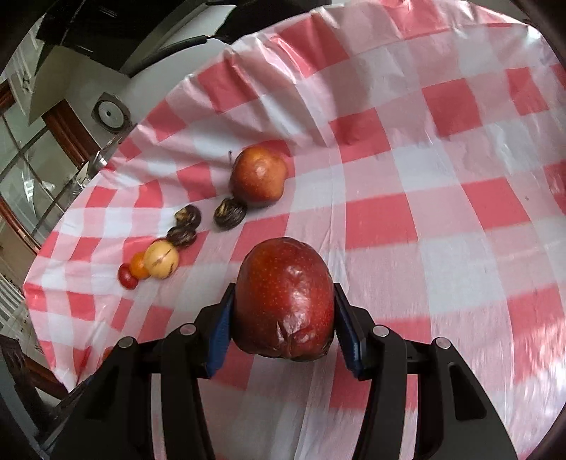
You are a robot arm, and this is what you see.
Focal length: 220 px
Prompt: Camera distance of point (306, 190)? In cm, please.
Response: 22.8 cm

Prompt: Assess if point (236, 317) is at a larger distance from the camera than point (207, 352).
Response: yes

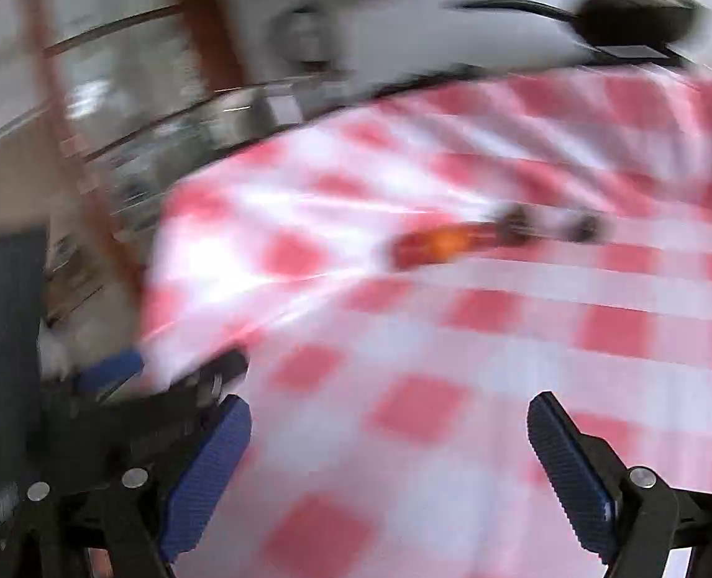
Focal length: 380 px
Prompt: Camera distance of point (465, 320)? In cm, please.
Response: 31.6 cm

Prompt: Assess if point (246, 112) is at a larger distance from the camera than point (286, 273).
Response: yes

